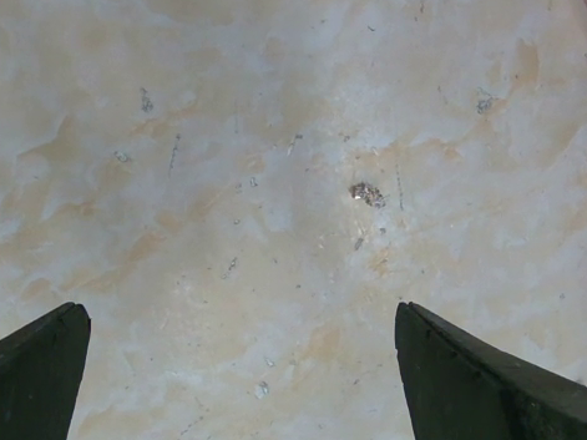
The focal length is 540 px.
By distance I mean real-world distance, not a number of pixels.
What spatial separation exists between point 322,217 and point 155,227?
0.076 metres

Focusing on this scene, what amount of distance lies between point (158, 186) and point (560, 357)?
0.231m

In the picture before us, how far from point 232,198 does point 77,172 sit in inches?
2.65

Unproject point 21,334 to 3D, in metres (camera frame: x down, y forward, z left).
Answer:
(0.025, 0.111, 0.059)

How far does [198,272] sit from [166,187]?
0.041m

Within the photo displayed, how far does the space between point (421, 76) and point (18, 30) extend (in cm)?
17.2

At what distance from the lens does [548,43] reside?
26.5cm

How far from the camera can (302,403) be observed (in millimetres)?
267

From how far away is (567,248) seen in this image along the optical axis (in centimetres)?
28.9

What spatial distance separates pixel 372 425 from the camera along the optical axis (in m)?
0.280

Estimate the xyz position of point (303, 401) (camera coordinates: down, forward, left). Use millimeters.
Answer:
(91, 267, -4)

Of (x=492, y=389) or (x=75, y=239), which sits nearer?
(x=492, y=389)

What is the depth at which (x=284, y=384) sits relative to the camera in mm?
263

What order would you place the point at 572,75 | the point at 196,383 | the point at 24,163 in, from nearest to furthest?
the point at 24,163
the point at 196,383
the point at 572,75

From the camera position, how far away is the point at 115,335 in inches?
9.32

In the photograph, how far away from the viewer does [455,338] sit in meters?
0.117

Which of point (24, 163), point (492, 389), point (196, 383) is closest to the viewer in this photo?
point (492, 389)

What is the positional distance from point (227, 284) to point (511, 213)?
14.5 cm

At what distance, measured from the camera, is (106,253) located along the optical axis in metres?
0.229

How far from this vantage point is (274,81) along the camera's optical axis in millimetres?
236

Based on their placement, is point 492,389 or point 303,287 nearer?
point 492,389

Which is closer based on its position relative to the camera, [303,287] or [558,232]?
[303,287]

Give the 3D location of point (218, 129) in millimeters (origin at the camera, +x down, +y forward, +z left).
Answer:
(-39, 233, 33)
